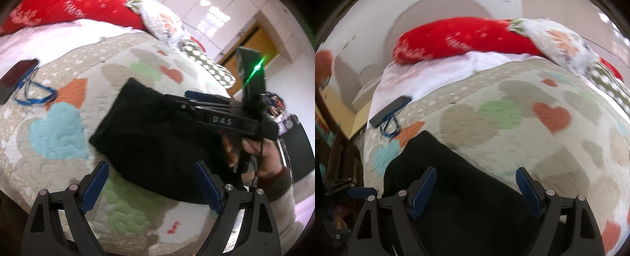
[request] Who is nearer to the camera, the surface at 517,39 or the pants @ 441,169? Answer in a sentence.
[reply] The closer one is the pants @ 441,169.
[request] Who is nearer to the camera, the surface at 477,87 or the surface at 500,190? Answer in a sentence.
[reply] The closer one is the surface at 500,190.
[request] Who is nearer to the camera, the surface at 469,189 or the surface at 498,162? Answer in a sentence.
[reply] The closer one is the surface at 469,189.
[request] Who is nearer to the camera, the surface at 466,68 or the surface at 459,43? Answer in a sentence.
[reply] The closer one is the surface at 466,68.
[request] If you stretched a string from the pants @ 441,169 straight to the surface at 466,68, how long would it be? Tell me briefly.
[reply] roughly 39.7 centimeters
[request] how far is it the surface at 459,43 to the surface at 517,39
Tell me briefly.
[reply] approx 28.6 centimeters
